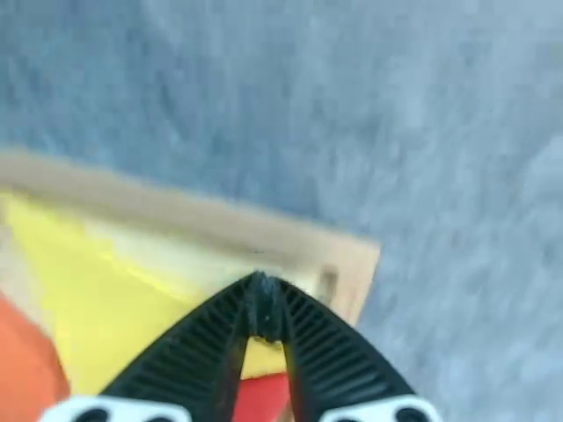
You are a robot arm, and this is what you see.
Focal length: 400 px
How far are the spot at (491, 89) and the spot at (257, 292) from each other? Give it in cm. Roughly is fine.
9
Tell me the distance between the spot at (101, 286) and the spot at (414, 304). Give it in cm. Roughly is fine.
10
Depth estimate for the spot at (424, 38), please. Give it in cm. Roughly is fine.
12
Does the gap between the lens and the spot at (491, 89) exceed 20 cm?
No
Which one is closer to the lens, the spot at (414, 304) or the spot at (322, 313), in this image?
spot at (322, 313)
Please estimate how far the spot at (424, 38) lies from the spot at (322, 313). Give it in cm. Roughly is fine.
8
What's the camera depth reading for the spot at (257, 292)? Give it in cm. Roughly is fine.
12
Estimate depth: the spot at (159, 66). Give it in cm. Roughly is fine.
12
